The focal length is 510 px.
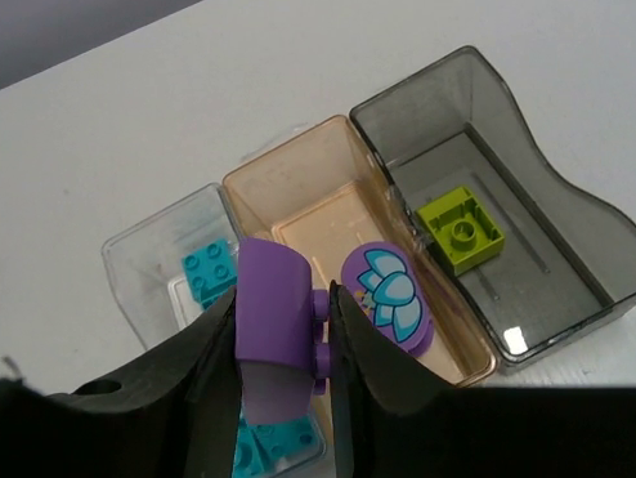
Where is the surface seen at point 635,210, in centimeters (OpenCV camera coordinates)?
(18.1, -1.6, 28.7)

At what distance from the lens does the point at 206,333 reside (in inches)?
4.10

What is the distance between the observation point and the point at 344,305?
0.411 ft

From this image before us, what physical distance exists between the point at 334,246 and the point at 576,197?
5.59 inches

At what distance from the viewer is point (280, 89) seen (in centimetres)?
39.4

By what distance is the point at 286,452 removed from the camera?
26.1cm

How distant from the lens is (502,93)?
27.0 cm

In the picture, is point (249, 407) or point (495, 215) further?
point (495, 215)

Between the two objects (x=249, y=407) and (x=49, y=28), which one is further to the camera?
(x=49, y=28)

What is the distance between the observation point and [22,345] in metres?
0.36

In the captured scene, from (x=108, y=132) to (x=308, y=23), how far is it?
0.19 metres

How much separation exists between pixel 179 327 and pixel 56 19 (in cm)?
34.9

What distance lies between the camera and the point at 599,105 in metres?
0.32

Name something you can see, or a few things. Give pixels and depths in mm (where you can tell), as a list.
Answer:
- lime lego [461,229]: 290 mm
- grey tray [568,233]: 283 mm
- amber tray [298,201]: 331 mm
- purple lego [272,331]: 118 mm
- clear tray [143,262]

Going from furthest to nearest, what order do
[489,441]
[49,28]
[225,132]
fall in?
[49,28] → [225,132] → [489,441]

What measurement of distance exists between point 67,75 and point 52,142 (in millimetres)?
78

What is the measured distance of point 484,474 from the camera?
31 millimetres

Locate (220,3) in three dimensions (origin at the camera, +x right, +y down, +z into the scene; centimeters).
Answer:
(-8.8, -21.4, 45.5)
